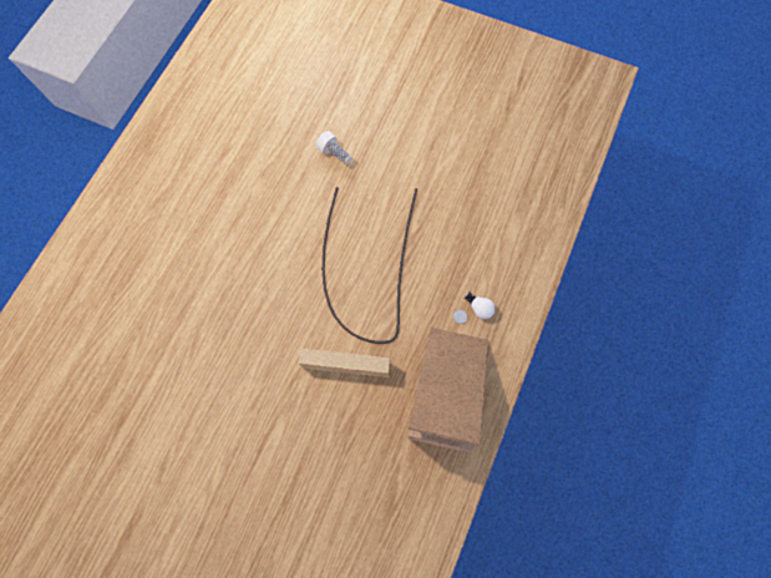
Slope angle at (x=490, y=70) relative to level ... 0°
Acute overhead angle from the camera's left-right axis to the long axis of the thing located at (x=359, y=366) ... 7°
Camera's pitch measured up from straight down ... 17°
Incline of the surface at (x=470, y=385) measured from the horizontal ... 38°
